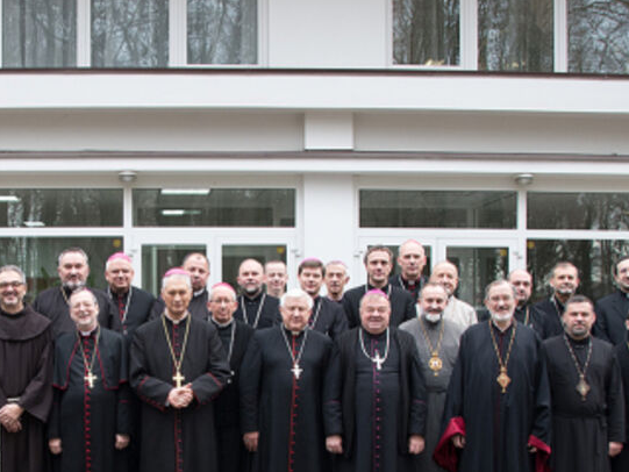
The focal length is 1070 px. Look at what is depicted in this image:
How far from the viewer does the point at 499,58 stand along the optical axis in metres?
12.8

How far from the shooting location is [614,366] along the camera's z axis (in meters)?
7.32

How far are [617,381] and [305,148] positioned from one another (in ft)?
17.1

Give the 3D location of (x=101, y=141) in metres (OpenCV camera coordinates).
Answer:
(-2.30, -1.03, 11.46)

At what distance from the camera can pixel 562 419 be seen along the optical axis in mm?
7190

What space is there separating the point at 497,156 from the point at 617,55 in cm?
228

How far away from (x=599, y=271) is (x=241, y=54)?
475 centimetres

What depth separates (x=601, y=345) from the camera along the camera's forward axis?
733cm

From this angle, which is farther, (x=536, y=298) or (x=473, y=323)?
(x=536, y=298)

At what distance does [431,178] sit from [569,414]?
16.9 ft

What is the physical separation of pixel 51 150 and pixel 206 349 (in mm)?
5175

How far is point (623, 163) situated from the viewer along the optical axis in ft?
40.0

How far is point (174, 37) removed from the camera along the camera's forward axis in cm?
1208

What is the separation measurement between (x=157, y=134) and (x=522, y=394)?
19.1 feet

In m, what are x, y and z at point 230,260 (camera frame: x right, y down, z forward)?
(-0.92, 0.28, 11.73)

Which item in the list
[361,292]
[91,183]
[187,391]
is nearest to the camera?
[187,391]

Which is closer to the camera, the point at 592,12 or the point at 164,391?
the point at 164,391

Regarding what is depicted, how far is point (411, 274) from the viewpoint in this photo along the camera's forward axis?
322 inches

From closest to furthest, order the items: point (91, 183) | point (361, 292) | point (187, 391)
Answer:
point (187, 391) < point (361, 292) < point (91, 183)

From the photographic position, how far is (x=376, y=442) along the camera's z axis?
271 inches

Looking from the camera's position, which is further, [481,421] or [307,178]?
[307,178]

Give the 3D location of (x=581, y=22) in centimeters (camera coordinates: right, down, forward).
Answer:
(307, -246, 1298)

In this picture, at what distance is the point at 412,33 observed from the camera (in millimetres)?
12519
